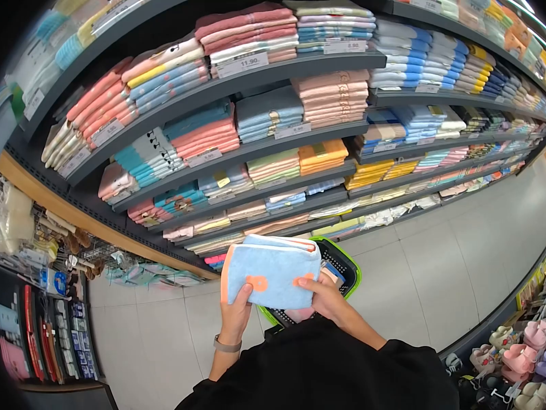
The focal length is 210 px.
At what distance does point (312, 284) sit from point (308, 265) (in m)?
0.036

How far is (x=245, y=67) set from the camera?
1.126 feet

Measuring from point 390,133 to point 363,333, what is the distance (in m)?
0.645

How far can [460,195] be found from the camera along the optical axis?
4.311 ft

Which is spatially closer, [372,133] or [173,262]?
[372,133]

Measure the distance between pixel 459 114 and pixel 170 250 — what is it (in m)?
1.579

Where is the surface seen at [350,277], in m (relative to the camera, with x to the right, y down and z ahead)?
(0.430, 0.405, 1.058)

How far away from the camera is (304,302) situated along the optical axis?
36.8 centimetres

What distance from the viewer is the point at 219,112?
45.7 cm

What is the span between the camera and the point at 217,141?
1.714 ft

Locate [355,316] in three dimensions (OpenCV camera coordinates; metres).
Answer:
(0.159, 0.218, 0.346)

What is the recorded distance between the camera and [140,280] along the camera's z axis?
1025mm

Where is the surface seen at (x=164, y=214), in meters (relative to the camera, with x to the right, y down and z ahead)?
(-0.428, 0.032, 0.744)

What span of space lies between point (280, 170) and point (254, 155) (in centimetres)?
11.2

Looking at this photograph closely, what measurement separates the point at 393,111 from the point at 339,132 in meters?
0.306

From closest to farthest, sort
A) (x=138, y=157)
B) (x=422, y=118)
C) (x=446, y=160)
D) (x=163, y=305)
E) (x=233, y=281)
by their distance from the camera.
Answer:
(x=233, y=281) → (x=138, y=157) → (x=422, y=118) → (x=446, y=160) → (x=163, y=305)

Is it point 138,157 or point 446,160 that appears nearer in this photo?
point 138,157

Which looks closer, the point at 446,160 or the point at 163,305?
the point at 446,160

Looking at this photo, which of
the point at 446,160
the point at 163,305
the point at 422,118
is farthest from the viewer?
the point at 163,305

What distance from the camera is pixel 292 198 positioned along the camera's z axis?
0.861m

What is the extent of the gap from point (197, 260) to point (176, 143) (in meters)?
0.925

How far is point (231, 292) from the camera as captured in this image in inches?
14.19

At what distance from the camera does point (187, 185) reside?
0.665 metres
